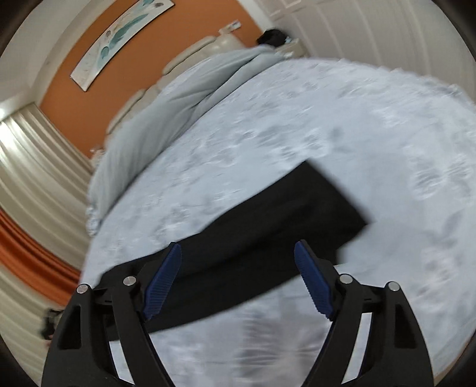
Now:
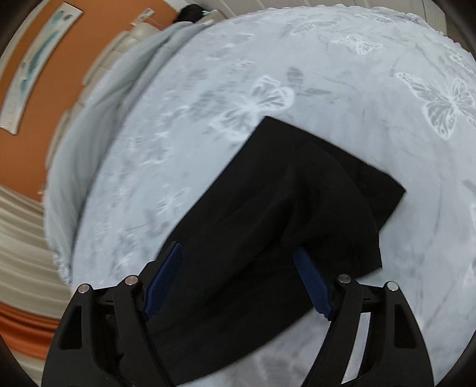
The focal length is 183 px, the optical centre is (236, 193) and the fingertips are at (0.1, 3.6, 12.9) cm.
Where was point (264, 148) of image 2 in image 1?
[298, 179]
